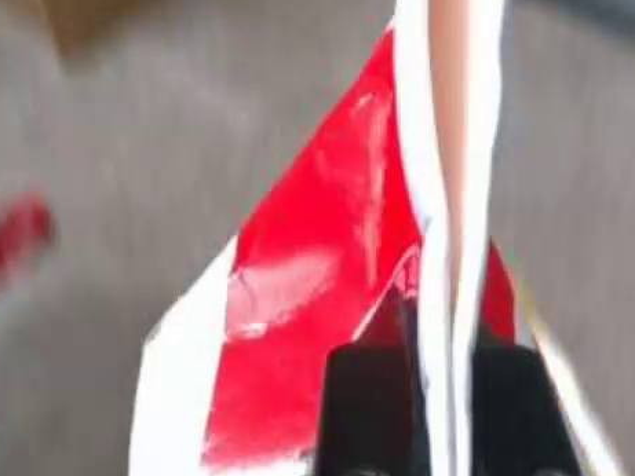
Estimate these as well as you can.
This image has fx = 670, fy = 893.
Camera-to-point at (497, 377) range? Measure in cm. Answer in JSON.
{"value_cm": 11.9}

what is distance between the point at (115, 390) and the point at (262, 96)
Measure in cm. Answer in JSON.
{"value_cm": 22.7}

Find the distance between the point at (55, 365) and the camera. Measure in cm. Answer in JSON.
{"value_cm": 42.1}

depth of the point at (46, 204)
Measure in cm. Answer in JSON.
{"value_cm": 50.9}

